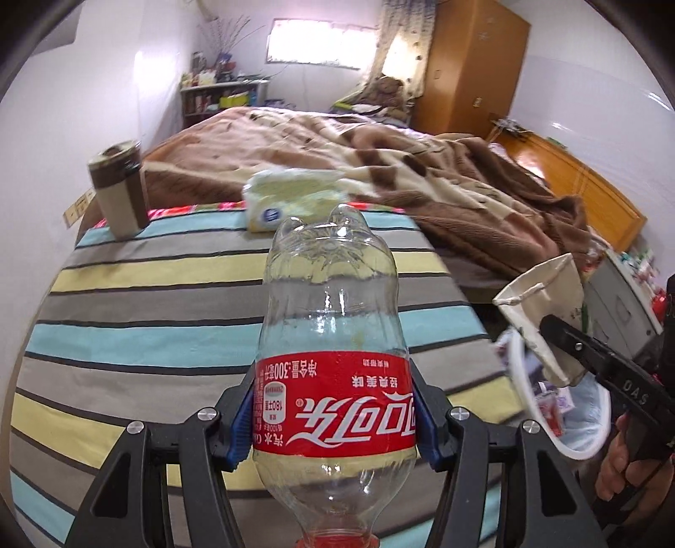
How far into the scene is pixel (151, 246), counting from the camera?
28.0 centimeters
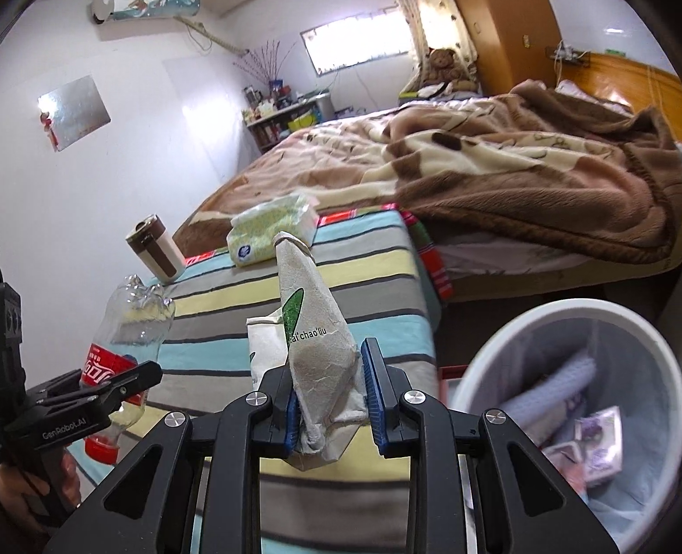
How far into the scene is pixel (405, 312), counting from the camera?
24.9 centimeters
